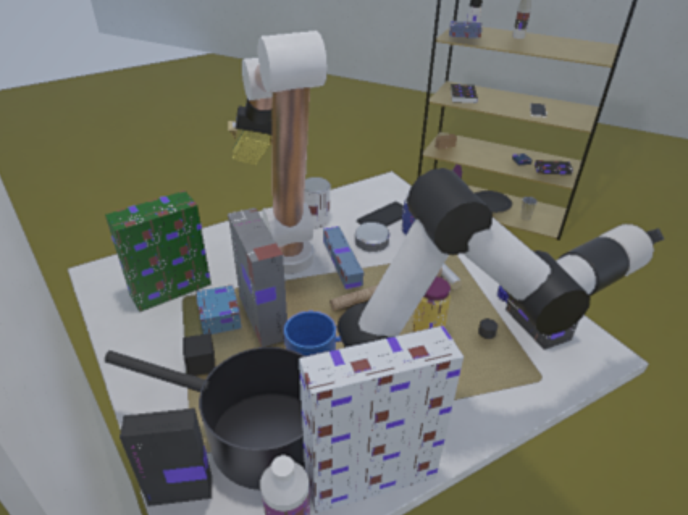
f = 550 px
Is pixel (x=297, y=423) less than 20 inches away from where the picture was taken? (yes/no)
No

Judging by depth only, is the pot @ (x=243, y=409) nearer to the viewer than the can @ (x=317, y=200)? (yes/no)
Yes

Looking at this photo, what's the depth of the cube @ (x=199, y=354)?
39.4 inches

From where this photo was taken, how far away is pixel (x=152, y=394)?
39.2 inches

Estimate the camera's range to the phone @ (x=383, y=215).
57.3 inches

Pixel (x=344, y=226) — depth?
56.2 inches

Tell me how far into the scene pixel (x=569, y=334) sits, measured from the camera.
43.5 inches

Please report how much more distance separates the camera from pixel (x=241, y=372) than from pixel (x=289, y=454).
5.6 inches

